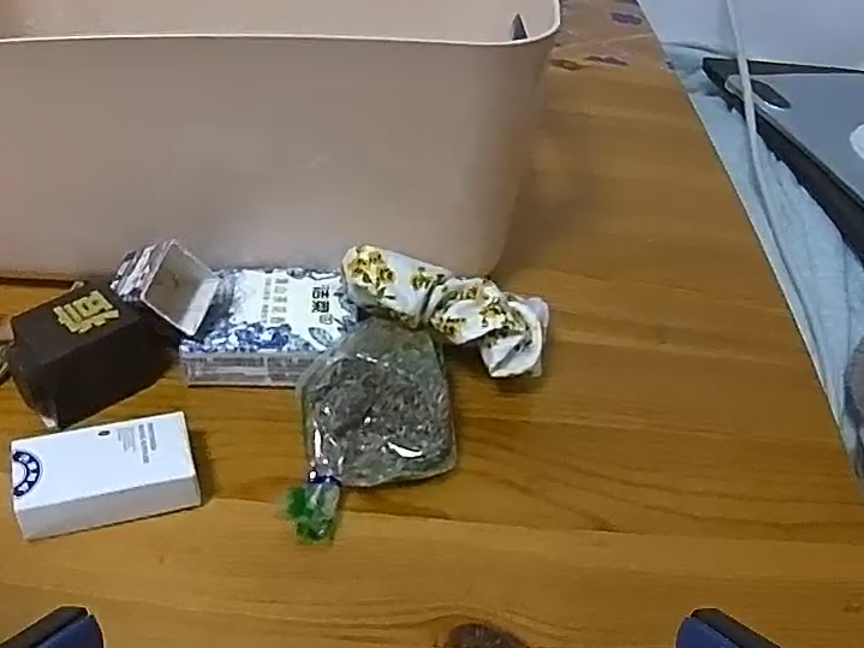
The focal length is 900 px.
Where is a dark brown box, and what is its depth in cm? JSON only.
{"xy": [83, 349], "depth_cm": 29.8}
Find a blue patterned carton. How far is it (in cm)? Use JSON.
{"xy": [276, 321], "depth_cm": 32.7}
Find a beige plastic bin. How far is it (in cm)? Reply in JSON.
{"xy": [257, 88], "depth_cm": 29.2}
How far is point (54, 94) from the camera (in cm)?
29.1
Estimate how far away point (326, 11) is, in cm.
46.3
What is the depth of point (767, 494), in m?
0.312
